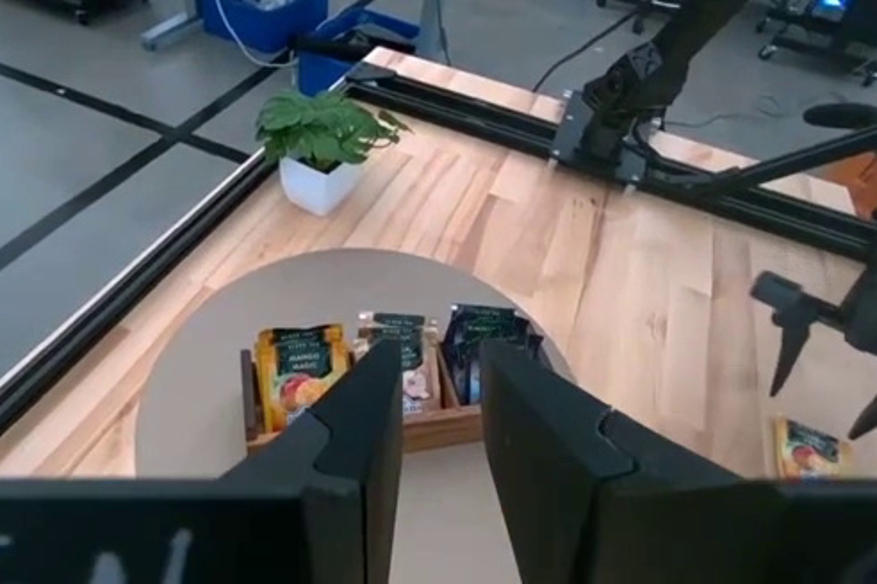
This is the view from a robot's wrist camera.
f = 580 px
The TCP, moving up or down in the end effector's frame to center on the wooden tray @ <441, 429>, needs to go 0.216 meters down.
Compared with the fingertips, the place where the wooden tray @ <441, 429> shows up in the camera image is lower.
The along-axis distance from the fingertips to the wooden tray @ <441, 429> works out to 0.283 meters.
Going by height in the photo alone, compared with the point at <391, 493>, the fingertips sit higher.
